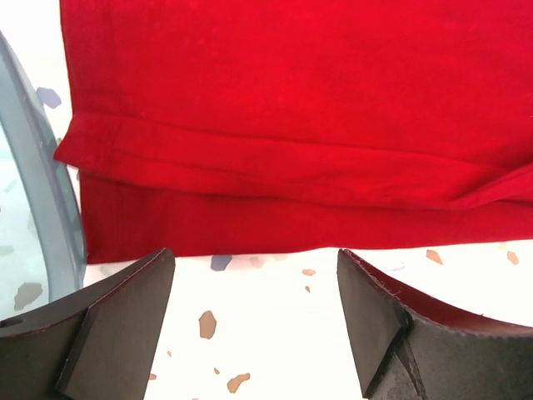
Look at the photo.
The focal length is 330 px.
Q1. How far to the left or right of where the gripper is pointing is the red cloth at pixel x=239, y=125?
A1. left by 0.5 inches

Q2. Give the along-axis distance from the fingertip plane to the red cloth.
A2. 3.7 inches

